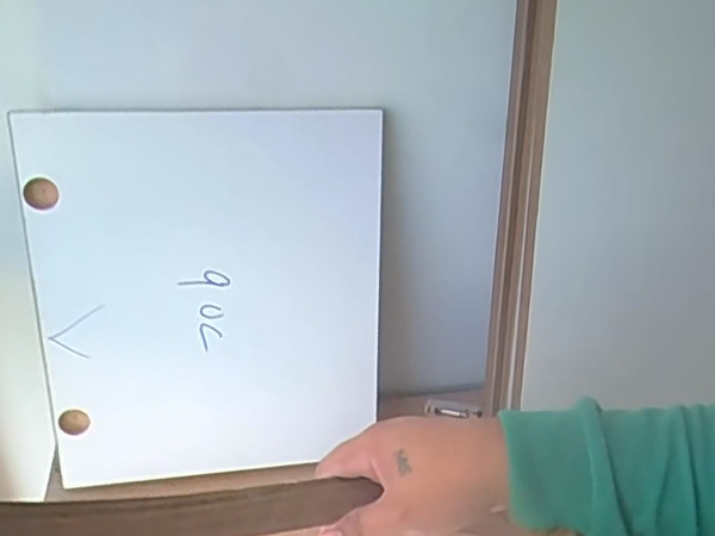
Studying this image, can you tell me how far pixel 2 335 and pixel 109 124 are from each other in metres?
0.347

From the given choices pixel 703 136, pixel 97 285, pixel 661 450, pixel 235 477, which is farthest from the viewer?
pixel 235 477

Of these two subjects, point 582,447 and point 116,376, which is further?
point 116,376

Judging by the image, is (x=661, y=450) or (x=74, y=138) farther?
(x=74, y=138)

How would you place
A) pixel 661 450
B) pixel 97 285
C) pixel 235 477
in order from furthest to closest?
pixel 235 477 → pixel 97 285 → pixel 661 450

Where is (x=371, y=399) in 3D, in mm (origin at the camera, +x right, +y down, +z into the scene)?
(18, 171, 888)

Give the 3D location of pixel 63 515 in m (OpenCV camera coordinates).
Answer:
(-0.146, 0.123, 0.340)

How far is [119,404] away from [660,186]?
0.678 meters

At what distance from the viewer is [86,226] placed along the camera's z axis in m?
0.764

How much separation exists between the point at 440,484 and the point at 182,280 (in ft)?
1.651

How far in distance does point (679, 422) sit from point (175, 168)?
1.922 ft

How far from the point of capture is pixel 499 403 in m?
0.858

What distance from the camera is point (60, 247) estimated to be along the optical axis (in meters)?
0.764

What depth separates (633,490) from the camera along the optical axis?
1.218 feet

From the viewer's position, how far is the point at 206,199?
79.3 cm

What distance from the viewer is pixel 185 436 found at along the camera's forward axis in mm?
861

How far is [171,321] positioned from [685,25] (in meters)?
0.608

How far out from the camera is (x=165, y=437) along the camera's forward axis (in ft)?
2.813

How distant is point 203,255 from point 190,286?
42mm

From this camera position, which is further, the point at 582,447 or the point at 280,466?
the point at 280,466

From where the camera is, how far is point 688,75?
0.605 metres

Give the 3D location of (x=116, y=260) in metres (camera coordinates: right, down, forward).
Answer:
(-0.275, -0.009, 0.780)

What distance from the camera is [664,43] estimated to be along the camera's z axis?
528 millimetres
